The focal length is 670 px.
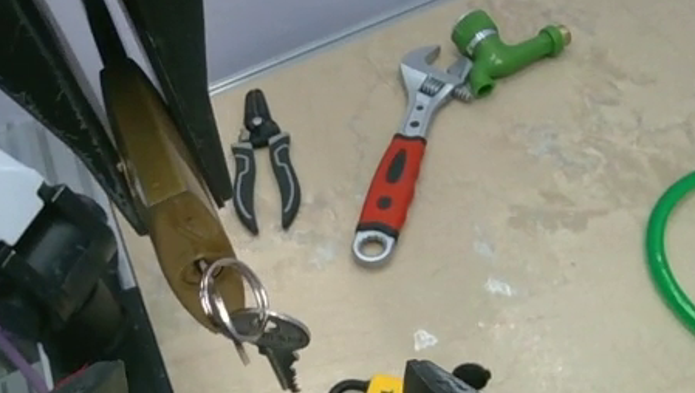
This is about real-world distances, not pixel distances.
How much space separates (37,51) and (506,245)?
44.0 cm

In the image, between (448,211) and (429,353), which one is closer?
(429,353)

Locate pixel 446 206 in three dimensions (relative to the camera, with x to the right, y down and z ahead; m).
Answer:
(0.078, 0.009, 0.559)

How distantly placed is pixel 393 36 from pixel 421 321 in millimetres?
334

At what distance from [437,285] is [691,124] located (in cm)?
25.9

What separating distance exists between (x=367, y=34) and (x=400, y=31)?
0.108 feet

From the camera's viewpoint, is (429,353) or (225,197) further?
(429,353)

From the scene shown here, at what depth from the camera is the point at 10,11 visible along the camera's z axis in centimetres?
12.3

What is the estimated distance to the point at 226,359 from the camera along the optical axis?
1.589 feet

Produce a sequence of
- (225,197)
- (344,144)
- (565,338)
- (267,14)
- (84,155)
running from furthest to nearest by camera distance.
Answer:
(267,14)
(344,144)
(565,338)
(225,197)
(84,155)

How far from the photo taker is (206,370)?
0.479 metres

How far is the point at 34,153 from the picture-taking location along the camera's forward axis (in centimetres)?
64.8

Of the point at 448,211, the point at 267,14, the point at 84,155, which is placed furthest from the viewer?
the point at 267,14

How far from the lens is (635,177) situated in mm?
559

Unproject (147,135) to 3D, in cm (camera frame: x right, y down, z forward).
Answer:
(-4.3, -1.3, 14.3)

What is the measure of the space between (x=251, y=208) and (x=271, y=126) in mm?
95

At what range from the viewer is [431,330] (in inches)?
19.13

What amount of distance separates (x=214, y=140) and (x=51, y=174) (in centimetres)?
52.2

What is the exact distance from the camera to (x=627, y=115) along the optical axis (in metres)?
0.604

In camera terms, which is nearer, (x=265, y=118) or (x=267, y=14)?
(x=265, y=118)

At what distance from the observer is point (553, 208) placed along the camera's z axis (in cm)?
54.7

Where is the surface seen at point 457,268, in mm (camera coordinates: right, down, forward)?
(81, 55, 518)

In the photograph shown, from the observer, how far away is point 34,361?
1.596 ft
